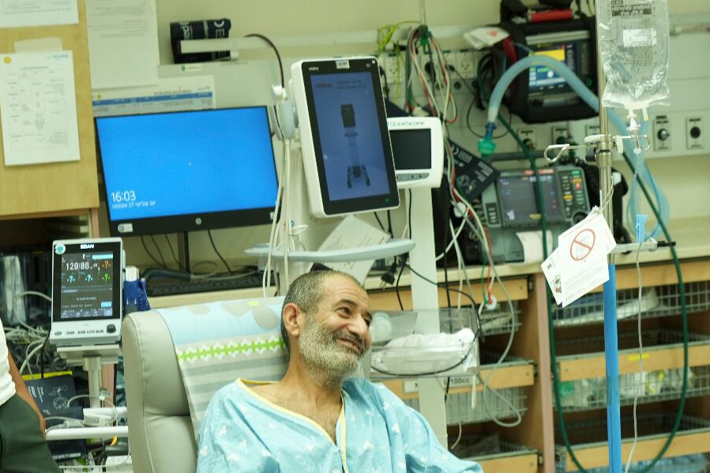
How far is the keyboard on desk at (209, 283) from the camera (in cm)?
402.3
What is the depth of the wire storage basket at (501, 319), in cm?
440.2
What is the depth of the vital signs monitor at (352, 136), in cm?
309.0
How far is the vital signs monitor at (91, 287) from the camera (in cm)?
307.2
